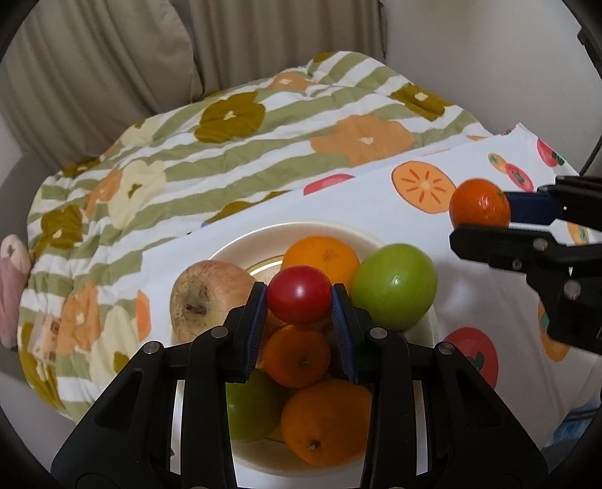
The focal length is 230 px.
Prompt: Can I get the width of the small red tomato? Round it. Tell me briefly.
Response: Around 3 cm across.

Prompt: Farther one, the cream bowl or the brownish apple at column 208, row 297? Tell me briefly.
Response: Looks like the cream bowl.

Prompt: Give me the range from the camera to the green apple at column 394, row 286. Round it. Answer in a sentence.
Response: It's 11 cm away.

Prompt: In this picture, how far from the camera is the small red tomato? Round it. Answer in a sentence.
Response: The small red tomato sits about 10 cm away.

